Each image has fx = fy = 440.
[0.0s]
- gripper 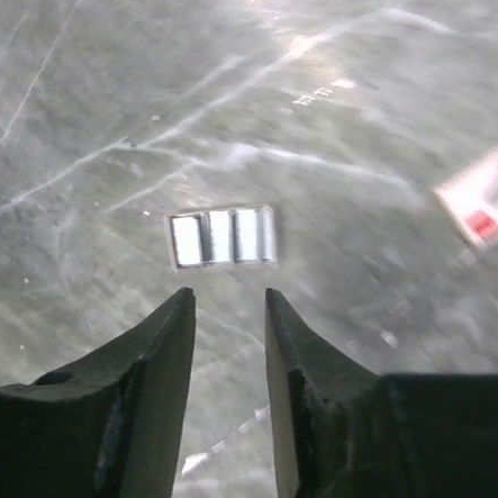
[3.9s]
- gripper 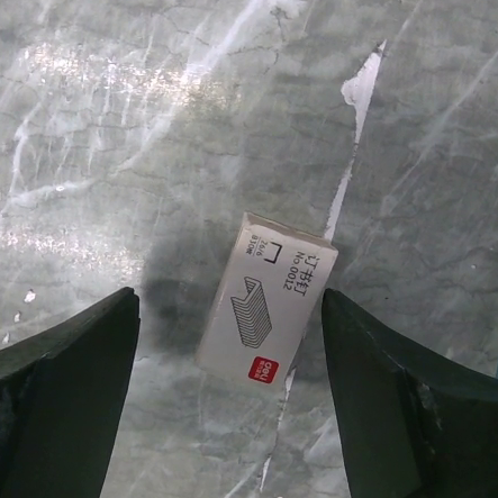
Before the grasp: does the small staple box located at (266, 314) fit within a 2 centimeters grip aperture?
no
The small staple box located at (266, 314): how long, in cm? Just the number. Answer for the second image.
5.3
